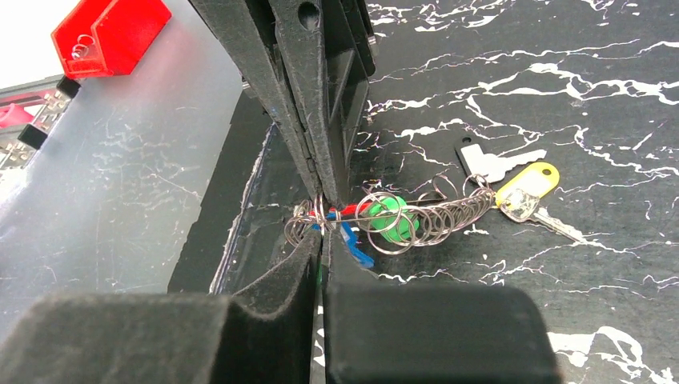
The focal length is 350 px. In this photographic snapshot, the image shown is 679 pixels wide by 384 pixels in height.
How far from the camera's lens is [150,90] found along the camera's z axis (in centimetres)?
50.7

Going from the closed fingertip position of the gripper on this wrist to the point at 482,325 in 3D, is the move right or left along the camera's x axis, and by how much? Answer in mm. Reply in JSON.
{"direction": "right", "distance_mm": 21}

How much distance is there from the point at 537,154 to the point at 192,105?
39.8cm

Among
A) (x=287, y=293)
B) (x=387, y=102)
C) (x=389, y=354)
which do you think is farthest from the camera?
(x=387, y=102)

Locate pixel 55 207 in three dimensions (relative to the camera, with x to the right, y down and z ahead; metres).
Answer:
(-0.370, 0.016, 0.447)

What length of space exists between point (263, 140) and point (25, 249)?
0.338 metres

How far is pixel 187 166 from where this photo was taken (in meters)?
0.388

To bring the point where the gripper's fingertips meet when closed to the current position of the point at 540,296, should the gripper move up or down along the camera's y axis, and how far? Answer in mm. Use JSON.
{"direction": "down", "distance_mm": 44}

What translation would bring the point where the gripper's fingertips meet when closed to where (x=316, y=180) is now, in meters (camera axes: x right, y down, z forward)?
(-0.002, -0.024, 0.001)

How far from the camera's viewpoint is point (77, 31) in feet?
1.849

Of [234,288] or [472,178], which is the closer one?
[472,178]

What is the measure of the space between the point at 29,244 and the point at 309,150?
0.474 metres

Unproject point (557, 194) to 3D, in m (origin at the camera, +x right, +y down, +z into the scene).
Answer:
(0.150, -0.001, 0.237)

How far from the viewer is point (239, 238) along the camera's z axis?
0.314m

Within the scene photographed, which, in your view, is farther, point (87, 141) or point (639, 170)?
point (87, 141)

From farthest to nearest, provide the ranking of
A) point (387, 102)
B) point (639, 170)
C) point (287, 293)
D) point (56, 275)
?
point (56, 275) → point (387, 102) → point (639, 170) → point (287, 293)

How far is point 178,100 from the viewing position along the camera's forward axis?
46.6 cm

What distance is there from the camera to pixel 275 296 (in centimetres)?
7.6

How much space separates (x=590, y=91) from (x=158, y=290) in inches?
15.72

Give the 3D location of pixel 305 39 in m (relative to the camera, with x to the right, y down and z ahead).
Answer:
(-0.013, -0.060, 0.133)

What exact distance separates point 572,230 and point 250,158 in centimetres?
28.6

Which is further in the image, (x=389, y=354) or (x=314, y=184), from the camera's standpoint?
(x=314, y=184)

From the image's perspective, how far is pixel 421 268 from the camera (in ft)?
0.802

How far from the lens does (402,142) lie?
0.304 m

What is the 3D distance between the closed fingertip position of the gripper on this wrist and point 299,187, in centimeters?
17.7

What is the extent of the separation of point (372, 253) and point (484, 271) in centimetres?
7.8

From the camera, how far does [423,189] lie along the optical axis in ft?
0.901
